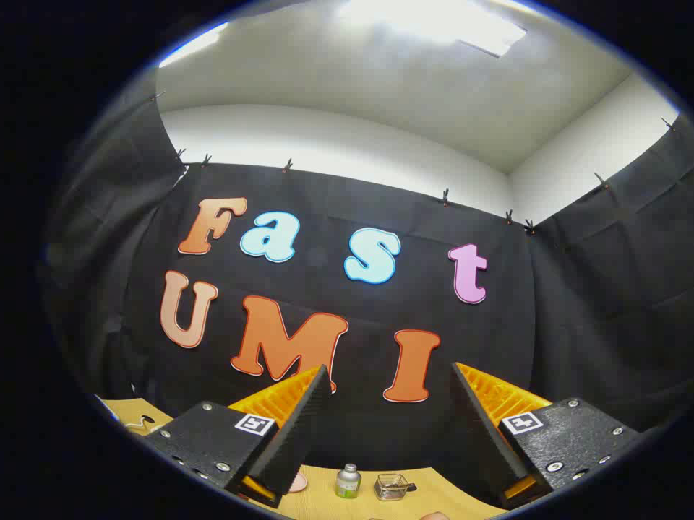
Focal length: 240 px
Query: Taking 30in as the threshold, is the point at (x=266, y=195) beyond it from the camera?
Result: yes
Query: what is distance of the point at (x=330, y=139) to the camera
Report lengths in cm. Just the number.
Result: 227.0
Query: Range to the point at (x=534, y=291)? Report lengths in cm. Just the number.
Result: 76.9
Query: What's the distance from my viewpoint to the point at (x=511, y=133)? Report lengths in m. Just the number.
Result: 1.958
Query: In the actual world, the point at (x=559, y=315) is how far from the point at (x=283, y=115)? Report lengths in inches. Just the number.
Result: 129.5
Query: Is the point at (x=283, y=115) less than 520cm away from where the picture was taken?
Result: yes
